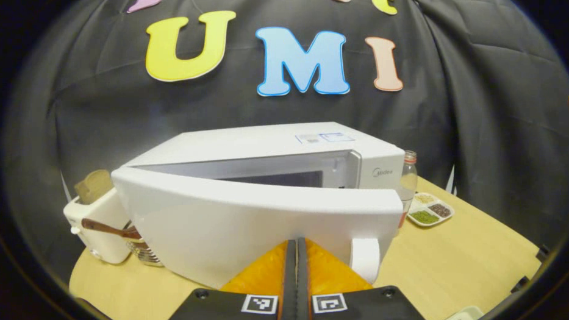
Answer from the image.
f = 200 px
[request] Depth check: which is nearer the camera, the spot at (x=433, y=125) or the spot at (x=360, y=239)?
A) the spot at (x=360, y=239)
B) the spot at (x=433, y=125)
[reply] A
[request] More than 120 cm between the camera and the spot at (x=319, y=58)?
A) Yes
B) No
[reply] B
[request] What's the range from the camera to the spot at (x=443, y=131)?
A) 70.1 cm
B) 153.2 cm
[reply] A
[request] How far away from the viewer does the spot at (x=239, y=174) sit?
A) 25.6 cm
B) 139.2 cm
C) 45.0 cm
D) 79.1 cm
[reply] A
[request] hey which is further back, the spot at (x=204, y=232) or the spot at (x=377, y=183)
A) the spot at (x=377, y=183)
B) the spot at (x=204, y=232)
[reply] A
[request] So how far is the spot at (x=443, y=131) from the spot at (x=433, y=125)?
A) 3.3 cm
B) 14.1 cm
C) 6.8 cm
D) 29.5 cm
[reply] C
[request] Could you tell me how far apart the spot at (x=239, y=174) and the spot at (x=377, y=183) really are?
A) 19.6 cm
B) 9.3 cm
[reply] A
